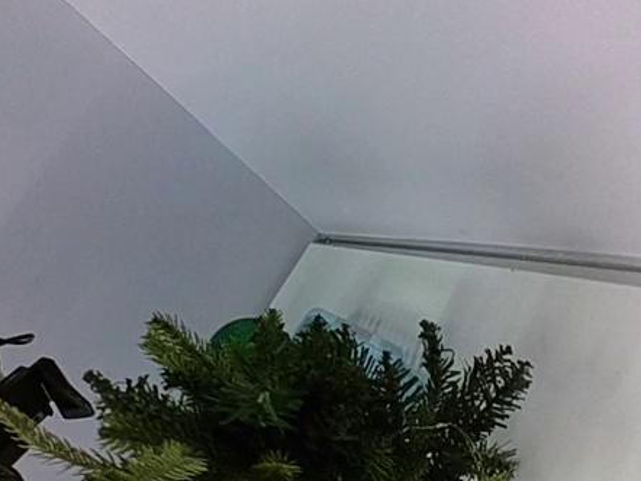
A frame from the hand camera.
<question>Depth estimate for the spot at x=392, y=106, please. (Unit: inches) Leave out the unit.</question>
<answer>21.6</answer>
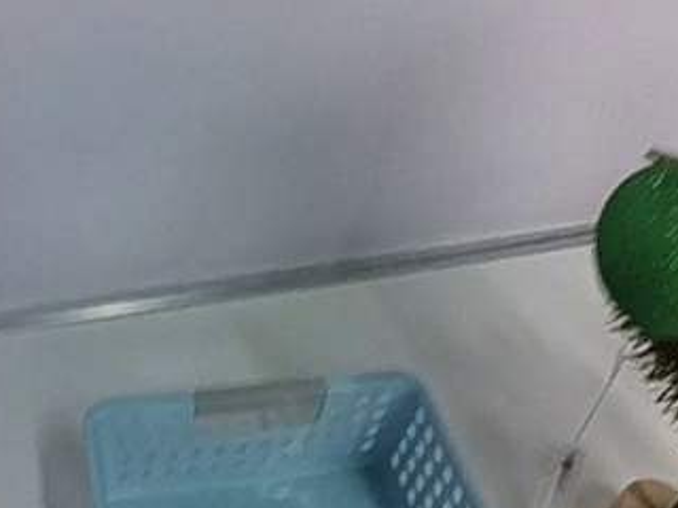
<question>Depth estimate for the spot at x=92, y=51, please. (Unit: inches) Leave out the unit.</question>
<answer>17.8</answer>
